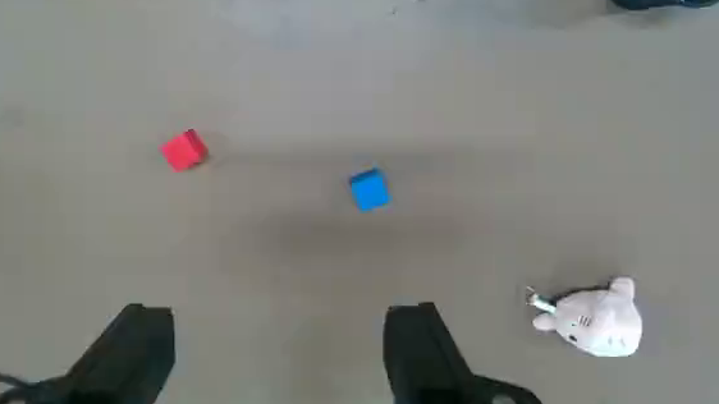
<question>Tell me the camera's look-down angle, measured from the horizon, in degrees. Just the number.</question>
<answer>73</answer>
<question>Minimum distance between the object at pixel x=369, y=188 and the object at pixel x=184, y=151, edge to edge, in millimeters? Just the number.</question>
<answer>169</answer>
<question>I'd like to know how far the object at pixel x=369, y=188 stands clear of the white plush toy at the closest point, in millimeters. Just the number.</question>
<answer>211</answer>
